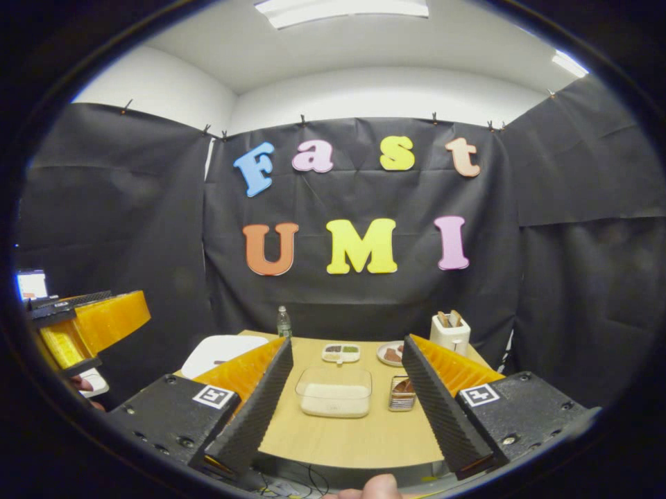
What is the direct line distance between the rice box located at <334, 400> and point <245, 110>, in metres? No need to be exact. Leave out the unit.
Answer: 2.42
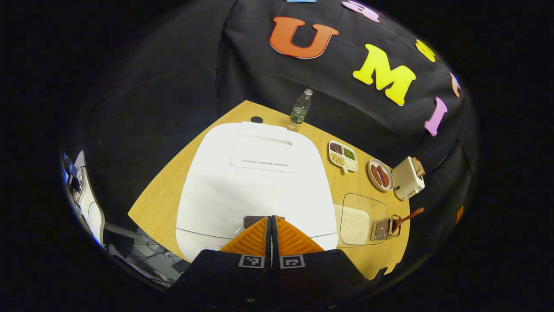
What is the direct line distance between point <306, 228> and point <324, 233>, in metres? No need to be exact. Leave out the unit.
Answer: 0.03
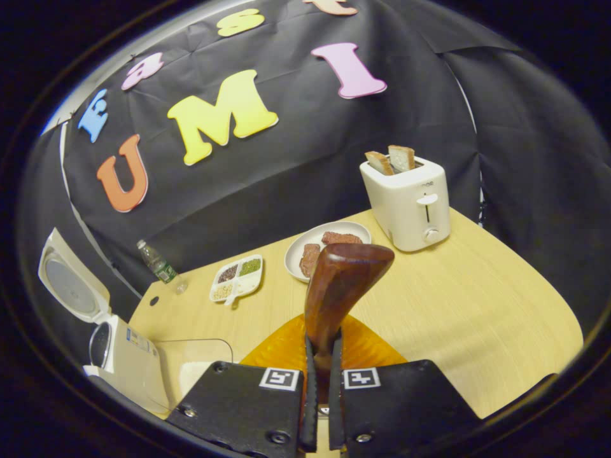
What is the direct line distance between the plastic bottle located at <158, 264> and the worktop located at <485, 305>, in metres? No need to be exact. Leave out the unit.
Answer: 0.78
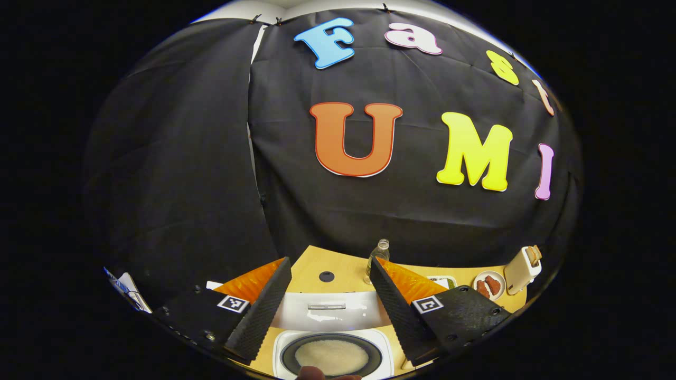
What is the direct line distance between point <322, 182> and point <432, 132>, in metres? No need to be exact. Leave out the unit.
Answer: 0.44
